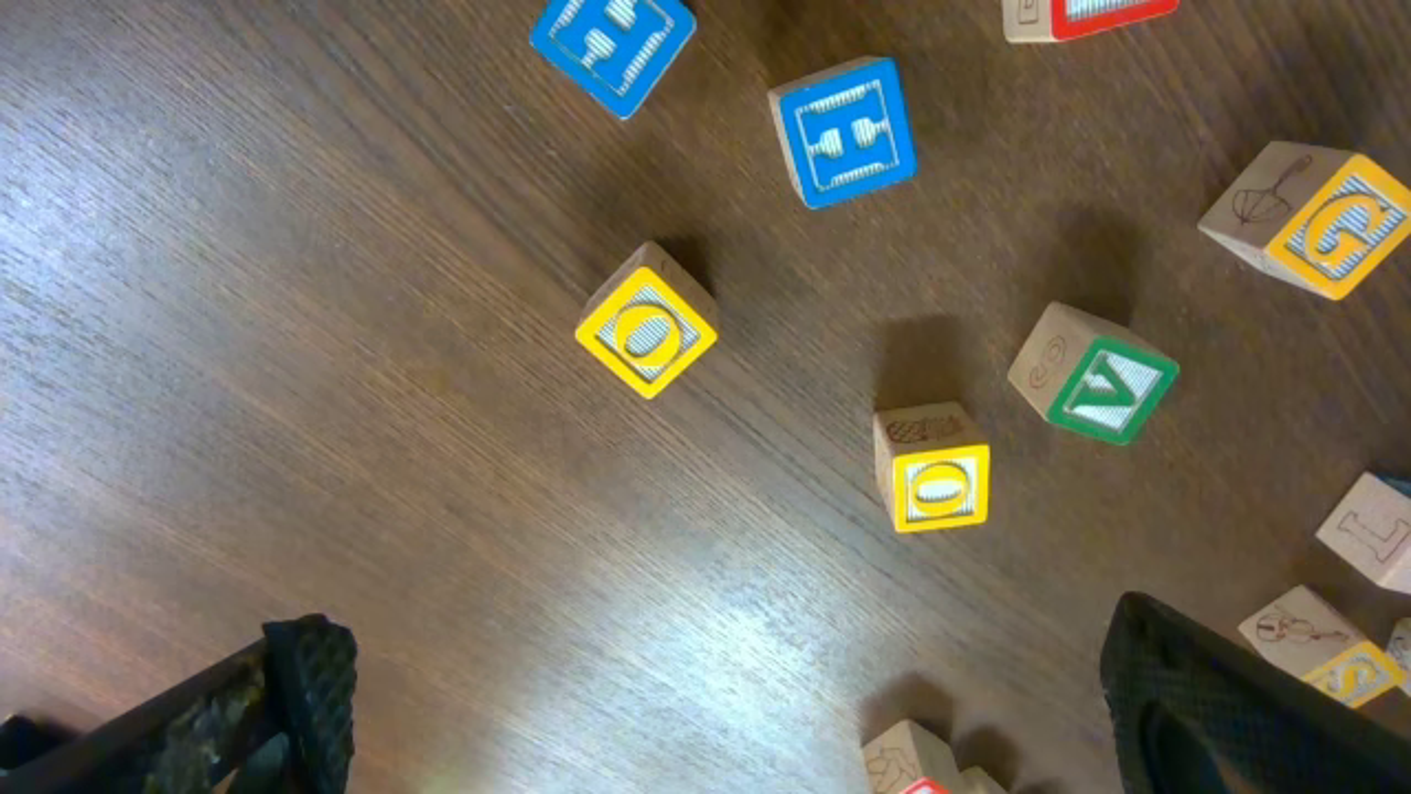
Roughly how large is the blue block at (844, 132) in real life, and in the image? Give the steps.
True size ≈ 3.2 cm
Opposite edges: (785, 153), (906, 112)
Size in the image = sqrt((906 - 785)^2 + (153 - 112)^2) = 128 px
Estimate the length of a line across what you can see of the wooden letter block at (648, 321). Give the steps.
True size ≈ 3.3 cm
Opposite edges: (608, 282), (690, 363)
Size in the image = sqrt((690 - 608)^2 + (363 - 282)^2) = 115 px
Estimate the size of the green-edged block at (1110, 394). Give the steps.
True size ≈ 2.9 cm
Opposite edges: (1085, 434), (1141, 349)
Size in the image = sqrt((1141 - 1085)^2 + (434 - 349)^2) = 102 px
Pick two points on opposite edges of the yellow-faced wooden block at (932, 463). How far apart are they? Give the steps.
True size ≈ 4.0 cm
Opposite edges: (927, 407), (939, 528)
Size in the image = sqrt((939 - 927)^2 + (528 - 407)^2) = 122 px
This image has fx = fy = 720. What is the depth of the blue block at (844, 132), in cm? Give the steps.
Distance from the camera = focal length * true size / size in the image = 720 * 3.2 / 128 = 18.0 cm
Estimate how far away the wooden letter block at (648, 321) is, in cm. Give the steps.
Distance from the camera = focal length * true size / size in the image = 720 * 3.3 / 115 = 20.7 cm
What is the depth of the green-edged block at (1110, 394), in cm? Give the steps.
Distance from the camera = focal length * true size / size in the image = 720 * 2.9 / 102 = 20.5 cm
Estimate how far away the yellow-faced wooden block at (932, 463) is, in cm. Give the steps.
Distance from the camera = focal length * true size / size in the image = 720 * 4.0 / 122 = 23.6 cm
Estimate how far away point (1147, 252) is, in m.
0.227
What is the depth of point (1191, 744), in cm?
7.7
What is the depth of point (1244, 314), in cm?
23.6
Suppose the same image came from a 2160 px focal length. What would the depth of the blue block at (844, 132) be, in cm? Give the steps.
Distance from the camera = focal length * true size / size in the image = 2160 * 3.2 / 128 = 54.0 cm
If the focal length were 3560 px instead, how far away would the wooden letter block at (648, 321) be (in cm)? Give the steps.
Distance from the camera = focal length * true size / size in the image = 3560 * 3.3 / 115 = 102.2 cm
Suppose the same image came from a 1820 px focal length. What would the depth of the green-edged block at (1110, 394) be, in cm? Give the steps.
Distance from the camera = focal length * true size / size in the image = 1820 * 2.9 / 102 = 51.7 cm
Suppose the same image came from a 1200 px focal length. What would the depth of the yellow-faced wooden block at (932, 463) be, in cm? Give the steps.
Distance from the camera = focal length * true size / size in the image = 1200 * 4.0 / 122 = 39.3 cm
